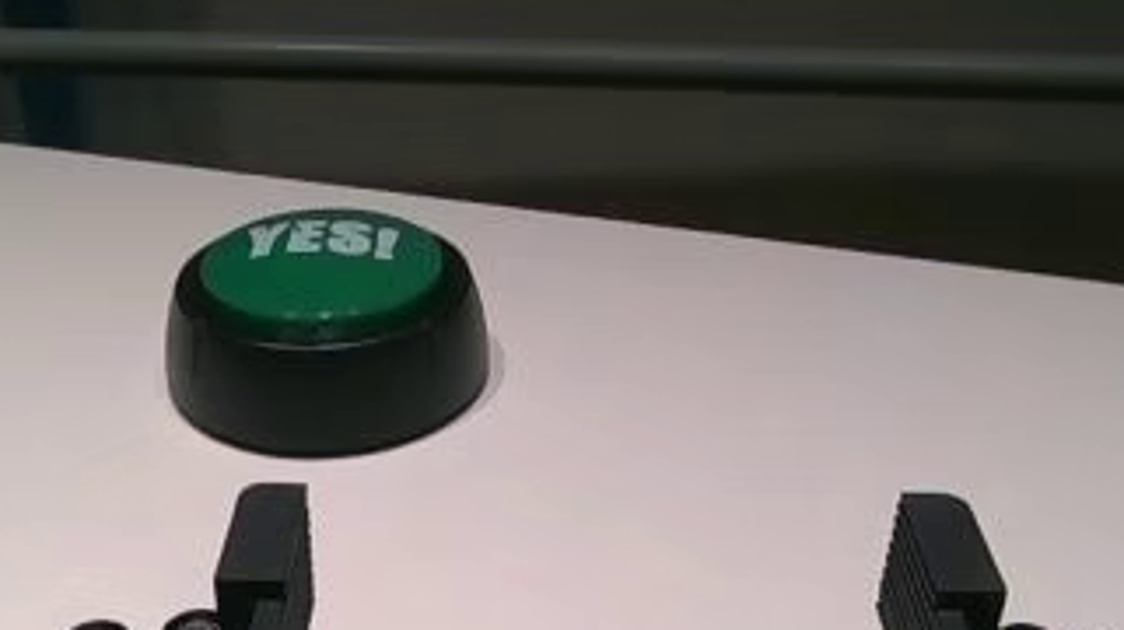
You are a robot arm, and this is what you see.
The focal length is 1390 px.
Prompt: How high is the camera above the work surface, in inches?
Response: 8.1 inches.

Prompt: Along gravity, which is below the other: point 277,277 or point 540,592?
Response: Point 540,592.

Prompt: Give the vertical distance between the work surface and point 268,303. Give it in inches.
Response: 1.5 inches.

